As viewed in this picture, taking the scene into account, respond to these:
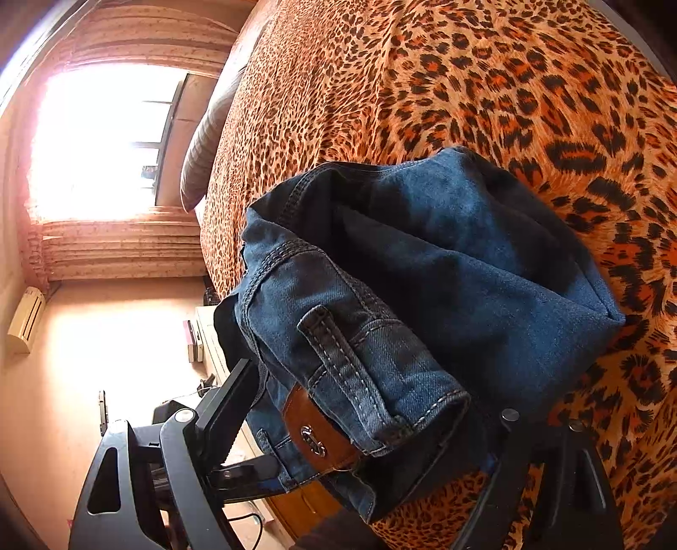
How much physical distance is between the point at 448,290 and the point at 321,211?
0.263ft

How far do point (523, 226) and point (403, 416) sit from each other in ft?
0.312

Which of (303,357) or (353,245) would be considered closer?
(303,357)

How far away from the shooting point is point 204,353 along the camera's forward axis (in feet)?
5.713

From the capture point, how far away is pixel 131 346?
63.64 inches

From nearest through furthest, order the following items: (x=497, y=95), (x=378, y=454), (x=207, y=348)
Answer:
(x=378, y=454), (x=497, y=95), (x=207, y=348)

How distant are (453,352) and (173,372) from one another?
2.174 metres

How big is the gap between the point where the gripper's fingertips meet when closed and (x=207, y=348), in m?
1.863

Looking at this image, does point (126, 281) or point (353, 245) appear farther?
point (126, 281)

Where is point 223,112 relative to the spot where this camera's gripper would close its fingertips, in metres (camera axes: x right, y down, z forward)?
(-0.364, -0.565, 0.451)

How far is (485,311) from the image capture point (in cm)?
9.8

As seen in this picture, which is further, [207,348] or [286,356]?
[207,348]

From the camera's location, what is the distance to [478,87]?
0.115m

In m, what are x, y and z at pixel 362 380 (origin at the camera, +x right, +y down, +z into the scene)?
(0.006, 0.030, 0.081)

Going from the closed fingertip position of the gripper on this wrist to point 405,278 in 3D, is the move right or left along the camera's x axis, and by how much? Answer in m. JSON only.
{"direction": "right", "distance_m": 0.027}

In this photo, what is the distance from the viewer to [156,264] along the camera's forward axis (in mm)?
2260

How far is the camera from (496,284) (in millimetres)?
96

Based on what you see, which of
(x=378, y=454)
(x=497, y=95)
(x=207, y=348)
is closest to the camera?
(x=378, y=454)

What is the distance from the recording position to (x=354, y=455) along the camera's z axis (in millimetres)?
86

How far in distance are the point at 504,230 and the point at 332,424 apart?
110mm

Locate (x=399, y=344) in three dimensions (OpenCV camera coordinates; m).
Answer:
(0.018, 0.018, 0.084)

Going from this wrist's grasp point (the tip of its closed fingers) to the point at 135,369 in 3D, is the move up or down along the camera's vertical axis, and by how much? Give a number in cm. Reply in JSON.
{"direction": "down", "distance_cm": 59.4}

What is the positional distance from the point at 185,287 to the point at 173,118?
1.830 metres

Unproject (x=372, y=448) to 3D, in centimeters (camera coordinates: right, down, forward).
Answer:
(0.9, 5.3, 7.4)

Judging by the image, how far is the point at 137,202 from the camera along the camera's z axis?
6.746ft

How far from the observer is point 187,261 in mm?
2469

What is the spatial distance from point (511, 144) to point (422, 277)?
0.100 m
